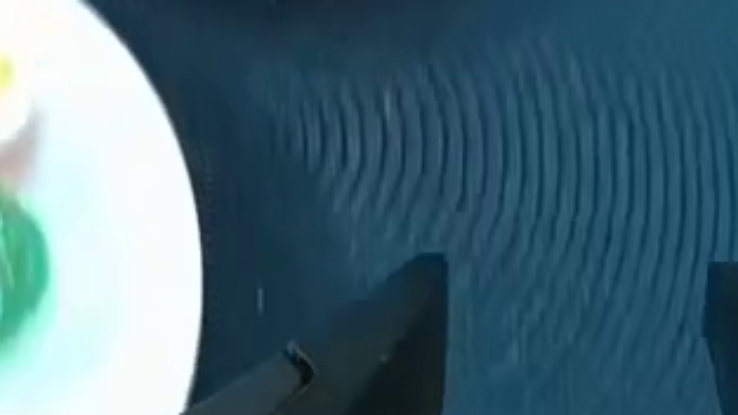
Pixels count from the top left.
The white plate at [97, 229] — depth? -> 19.6 cm
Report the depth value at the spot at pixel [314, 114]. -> 21.0 cm
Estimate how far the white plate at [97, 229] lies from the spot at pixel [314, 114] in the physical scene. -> 5.9 cm
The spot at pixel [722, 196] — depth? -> 20.0 cm
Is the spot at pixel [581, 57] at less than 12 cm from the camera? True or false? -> false
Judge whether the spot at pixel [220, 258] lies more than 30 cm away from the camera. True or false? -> false
